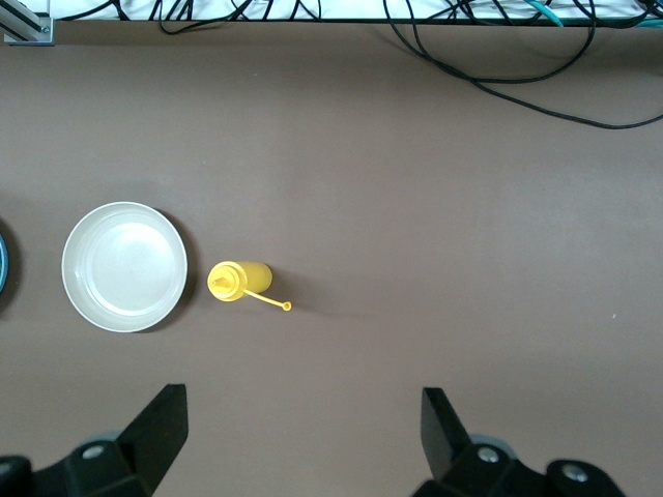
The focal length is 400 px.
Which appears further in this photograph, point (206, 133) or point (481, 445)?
point (206, 133)

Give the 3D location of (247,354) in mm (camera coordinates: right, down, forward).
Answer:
(-133, 160, 612)

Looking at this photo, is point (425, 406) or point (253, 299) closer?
point (425, 406)

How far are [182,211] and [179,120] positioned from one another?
14.4 centimetres

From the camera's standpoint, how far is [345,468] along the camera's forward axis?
1.963 feet

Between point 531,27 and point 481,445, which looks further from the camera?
point 531,27

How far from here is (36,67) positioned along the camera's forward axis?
0.647m

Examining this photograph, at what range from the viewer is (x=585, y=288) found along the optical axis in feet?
1.896

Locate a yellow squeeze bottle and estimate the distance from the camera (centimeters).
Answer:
[239,281], 47.3 centimeters

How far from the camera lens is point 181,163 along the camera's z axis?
62.5cm

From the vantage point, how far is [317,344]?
60.4cm

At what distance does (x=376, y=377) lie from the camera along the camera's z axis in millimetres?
597

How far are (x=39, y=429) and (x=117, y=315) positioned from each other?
229mm

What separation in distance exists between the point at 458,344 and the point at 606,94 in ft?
1.396

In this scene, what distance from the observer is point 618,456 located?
0.570 metres

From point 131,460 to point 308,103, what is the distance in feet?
1.891

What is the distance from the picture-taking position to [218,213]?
2.031ft

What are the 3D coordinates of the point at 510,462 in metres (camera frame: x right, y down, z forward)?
(0.045, 0.054, 0.101)

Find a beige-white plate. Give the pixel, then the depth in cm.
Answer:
[125,265], 62.2 cm
